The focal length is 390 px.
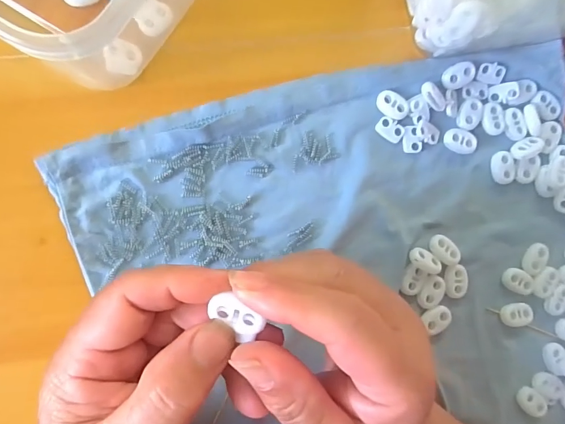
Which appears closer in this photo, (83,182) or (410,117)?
(83,182)

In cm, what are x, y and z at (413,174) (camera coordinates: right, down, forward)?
(8.7, -2.5, 26.7)

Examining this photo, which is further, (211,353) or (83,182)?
(83,182)

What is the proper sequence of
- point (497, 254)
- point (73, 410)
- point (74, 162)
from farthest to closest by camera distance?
point (497, 254) → point (74, 162) → point (73, 410)

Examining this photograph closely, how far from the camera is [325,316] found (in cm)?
13.3

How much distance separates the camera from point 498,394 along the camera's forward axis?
10.63 inches

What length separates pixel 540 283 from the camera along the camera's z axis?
0.274 m

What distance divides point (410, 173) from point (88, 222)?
8.15 inches

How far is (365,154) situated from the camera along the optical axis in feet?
0.851

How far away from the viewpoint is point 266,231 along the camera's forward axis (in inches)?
9.75

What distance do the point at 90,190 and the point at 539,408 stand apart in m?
0.325

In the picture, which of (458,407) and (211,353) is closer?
(211,353)

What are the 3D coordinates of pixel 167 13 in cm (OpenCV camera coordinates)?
(-7.1, -12.2, 23.8)

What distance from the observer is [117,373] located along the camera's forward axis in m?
0.140

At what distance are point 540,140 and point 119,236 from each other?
11.13 inches

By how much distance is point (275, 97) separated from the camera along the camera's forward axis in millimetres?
248

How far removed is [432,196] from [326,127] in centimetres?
8.6

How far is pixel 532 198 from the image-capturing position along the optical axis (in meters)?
0.280

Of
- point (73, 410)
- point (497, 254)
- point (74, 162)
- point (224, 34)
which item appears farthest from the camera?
point (497, 254)

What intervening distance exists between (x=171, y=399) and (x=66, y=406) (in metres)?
0.040

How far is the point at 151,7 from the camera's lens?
0.768 feet

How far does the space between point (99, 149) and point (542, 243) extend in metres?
0.299

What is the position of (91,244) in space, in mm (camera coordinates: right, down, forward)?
(-114, 19, 228)
